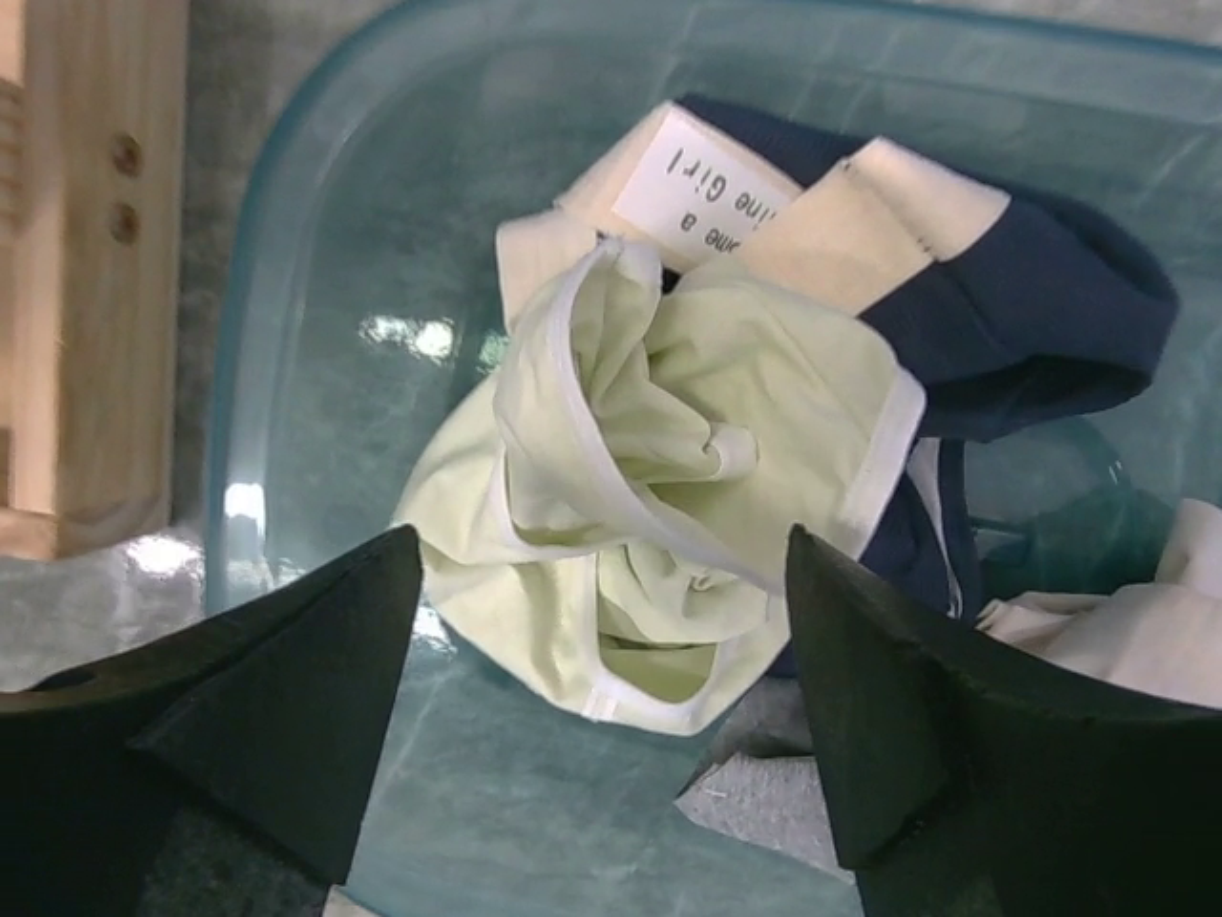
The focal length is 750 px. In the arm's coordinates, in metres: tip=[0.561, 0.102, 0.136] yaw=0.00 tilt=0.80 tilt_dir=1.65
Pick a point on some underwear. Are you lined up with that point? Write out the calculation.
Underwear: pixel (650, 497)
Spot straight below the gripper: (601, 542)
Error right in the image ≈ 0.010 m
Error up in the image ≈ 0.010 m
Image right, in the arm's axes = (cos(yaw), sin(yaw)) = (cos(0.00), sin(0.00)) = (1.000, 0.000)
Image up, in the arm's axes = (-sin(yaw), cos(yaw)) = (0.000, 1.000)
Move = error right · image right + error up · image up = 0.010 · (1.000, 0.000) + 0.010 · (0.000, 1.000) = (0.010, 0.010) m
Goal = tip + move = (0.561, 0.102) + (0.010, 0.010) = (0.571, 0.112) m
Distance to move = √(0.010² + 0.010²) = 0.014 m
Lined up (within 0.02 m)? 0.014 < 0.02, so yes
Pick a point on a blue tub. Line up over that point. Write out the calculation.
Blue tub: pixel (287, 325)
Spot straight below the gripper: (601, 542)
Error right in the image ≈ -0.083 m
Error up in the image ≈ 0.047 m
Image right, in the arm's axes = (cos(yaw), sin(yaw)) = (cos(0.00), sin(0.00)) = (1.000, 0.000)
Image up, in the arm's axes = (-sin(yaw), cos(yaw)) = (0.000, 1.000)
Move = error right · image right + error up · image up = -0.083 · (1.000, 0.000) + 0.047 · (0.000, 1.000) = (-0.083, 0.047) m
Goal = tip + move = (0.561, 0.102) + (-0.083, 0.047) = (0.478, 0.149) m
Distance to move = √((-0.083)² + 0.047²) = 0.095 m
Lined up before the move (within 0.02 m)? 0.095 ≥ 0.02, so no
